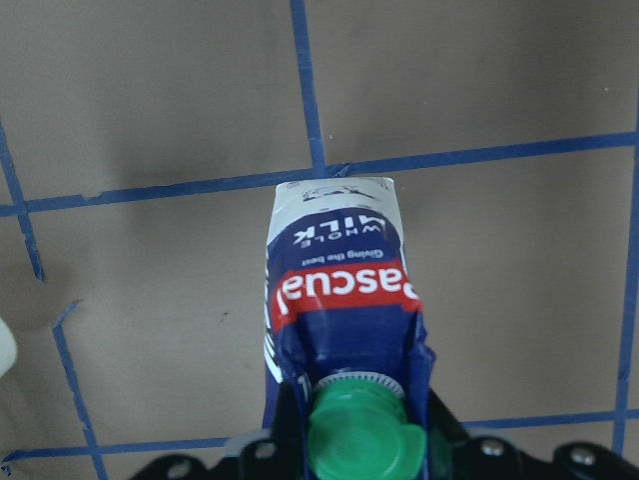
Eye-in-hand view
Depth estimate for point (x=461, y=114), please. I need it in cm. Leave out the unit.
=> 33.3
How far off is point (x=123, y=172) from whoever took this picture, in cm? Leave out the unit.
=> 35.8
For this image, determine the depth of point (x=83, y=377). I need it in cm. Leave out the unit.
=> 41.5
hey which is further back, point (x=296, y=458) or point (x=50, y=356)
=> point (x=50, y=356)
Looking at this photo, what's the depth of point (x=113, y=24), in cm? Leave out the unit.
=> 32.7
how far is point (x=83, y=377) from point (x=123, y=172) in real life
I need it in cm. Leave out the unit.
=> 19.4
